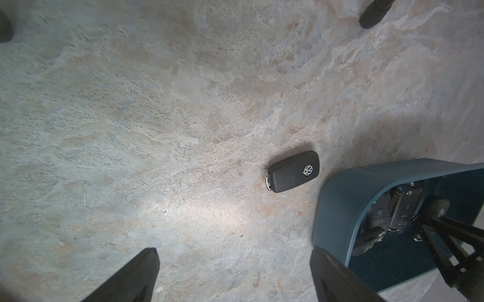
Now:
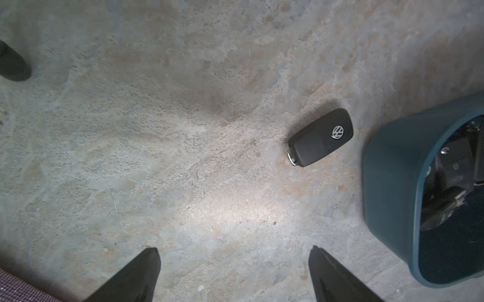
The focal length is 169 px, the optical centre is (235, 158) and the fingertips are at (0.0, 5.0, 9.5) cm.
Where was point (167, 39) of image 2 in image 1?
[180, 50]
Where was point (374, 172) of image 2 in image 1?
[327, 205]
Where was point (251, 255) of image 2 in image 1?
[214, 262]
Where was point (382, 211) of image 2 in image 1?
[326, 238]
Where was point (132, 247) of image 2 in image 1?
[94, 243]
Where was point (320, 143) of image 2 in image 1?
[293, 176]
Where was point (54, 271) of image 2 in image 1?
out of view
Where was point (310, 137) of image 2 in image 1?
[287, 170]
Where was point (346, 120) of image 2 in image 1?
[316, 162]
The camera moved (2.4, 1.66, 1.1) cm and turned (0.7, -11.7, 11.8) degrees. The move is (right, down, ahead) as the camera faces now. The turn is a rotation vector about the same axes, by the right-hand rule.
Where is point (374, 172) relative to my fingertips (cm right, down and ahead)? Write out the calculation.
Same point in image 1: (327, 205)
Lens distortion: small, but non-square pixels can throw off triangulation
Estimated depth: about 17.1 cm
Right of the camera = (x - centre x) * depth / focal length = (374 - 235) * 17.1 / 169 = 14.1 cm
Down from the camera = (y - centre y) * depth / focal length = (172 - 158) * 17.1 / 169 = 1.4 cm
Offset = (right, down, depth) - fingertips = (14.1, 1.4, 17.1) - (0.0, 5.0, 9.5) = (14.1, -3.6, 7.6) cm
Would the fingertips close on that exact spot? no
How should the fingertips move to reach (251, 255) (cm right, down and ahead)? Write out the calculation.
Same point in image 1: (214, 262)
Lens distortion: small, but non-square pixels can throw off triangulation
Estimated depth: about 20.1 cm
Right of the camera: about 2.0 cm
Down from the camera: about 10.8 cm
Offset = (right, down, depth) - fingertips = (2.0, 10.8, 20.1) - (0.0, 5.0, 9.5) = (2.0, 5.8, 10.6) cm
Would the fingertips close on that exact spot? no
